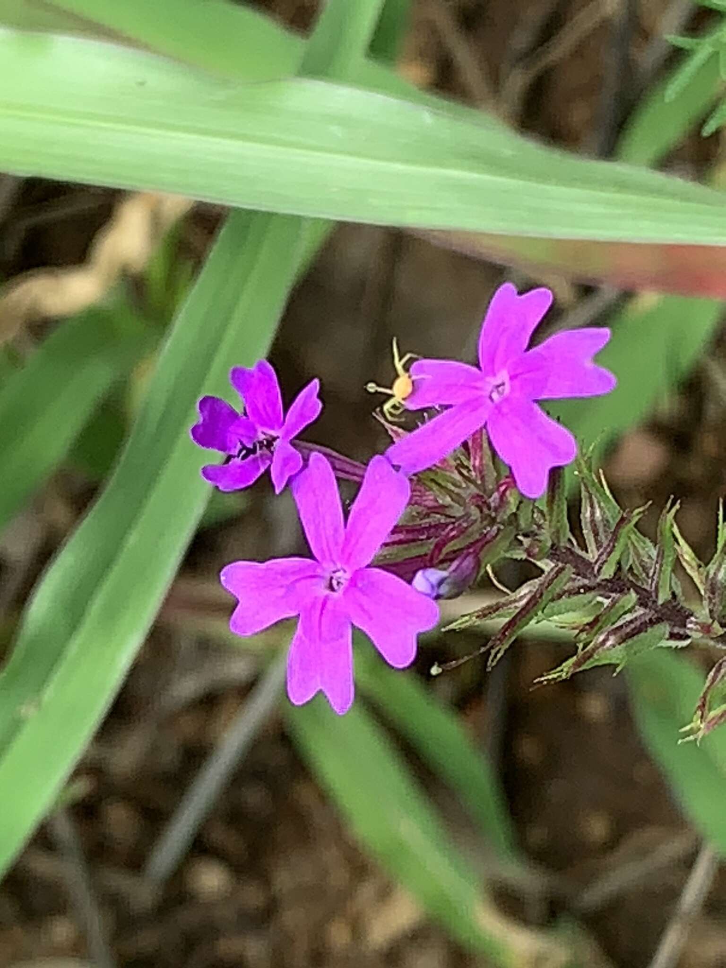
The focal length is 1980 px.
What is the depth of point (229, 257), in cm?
18.2
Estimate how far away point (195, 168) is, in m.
0.16
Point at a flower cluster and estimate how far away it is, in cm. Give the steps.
Pixel: (397, 490)
Edges: (237, 632), (606, 330)
Span in pixels = sqrt((606 - 237)^2 + (632 - 330)^2) = 477 px
Real span ≈ 2.8 cm
Depth = focal length * real span / span in pixels = 1980 * 2.8 / 477 = 11.6 cm
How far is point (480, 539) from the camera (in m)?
0.12
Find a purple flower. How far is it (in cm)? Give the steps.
Pixel: (335, 583)
Edges: (306, 702), (374, 458)
Span in pixels = sqrt((374 - 306)^2 + (702 - 458)^2) = 253 px
Real span ≈ 1.5 cm
Depth = focal length * real span / span in pixels = 1980 * 1.5 / 253 = 11.7 cm
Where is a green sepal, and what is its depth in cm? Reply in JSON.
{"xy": [609, 654], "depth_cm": 12.4}
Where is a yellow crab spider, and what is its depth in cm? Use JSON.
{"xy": [397, 387], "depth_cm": 12.7}
